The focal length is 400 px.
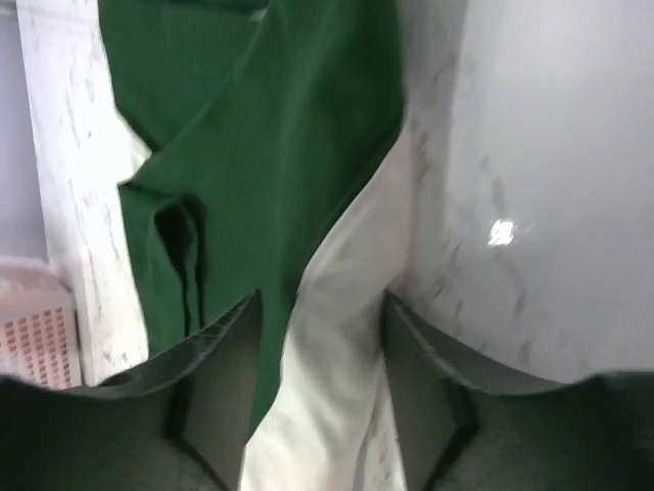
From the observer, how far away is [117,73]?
25.6 cm

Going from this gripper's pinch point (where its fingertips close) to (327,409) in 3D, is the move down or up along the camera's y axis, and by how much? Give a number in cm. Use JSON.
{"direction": "down", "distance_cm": 3.9}

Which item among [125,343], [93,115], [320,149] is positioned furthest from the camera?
[125,343]

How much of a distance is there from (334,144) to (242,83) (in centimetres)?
7.1

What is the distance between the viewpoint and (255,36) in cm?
16.0

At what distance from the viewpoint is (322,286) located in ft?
0.444

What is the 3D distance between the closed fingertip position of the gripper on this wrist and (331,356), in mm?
20

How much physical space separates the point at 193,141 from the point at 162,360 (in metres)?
0.149

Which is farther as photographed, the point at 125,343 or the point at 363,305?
the point at 125,343

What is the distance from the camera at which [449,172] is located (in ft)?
0.421

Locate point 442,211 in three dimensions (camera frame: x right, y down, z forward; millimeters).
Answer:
(39, -12, 132)

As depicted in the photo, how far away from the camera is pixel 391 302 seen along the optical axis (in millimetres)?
131

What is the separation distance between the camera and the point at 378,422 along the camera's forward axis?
16.6 cm

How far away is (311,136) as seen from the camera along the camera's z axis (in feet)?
0.422

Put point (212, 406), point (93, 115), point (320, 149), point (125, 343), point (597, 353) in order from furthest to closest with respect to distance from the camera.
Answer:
point (125, 343) > point (93, 115) > point (320, 149) > point (597, 353) > point (212, 406)

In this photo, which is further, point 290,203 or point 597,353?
point 290,203

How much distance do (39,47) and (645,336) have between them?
0.645 m

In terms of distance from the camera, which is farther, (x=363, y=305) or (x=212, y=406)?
(x=363, y=305)

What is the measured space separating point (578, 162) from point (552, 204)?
1.2cm

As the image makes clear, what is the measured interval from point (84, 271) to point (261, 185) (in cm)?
40.9

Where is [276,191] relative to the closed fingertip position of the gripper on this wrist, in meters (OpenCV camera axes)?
(-0.018, -0.043, 0.015)

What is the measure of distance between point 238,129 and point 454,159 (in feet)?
0.336

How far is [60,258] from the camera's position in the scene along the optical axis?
0.571 meters

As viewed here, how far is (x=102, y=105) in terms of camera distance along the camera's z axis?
356mm

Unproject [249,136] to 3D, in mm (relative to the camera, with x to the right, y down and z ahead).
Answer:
(-34, -49, 179)

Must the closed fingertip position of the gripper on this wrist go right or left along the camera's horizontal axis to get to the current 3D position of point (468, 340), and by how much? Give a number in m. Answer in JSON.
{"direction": "right", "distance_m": 0.049}

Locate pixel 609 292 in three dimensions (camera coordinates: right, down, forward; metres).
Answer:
(0.073, 0.012, 0.101)
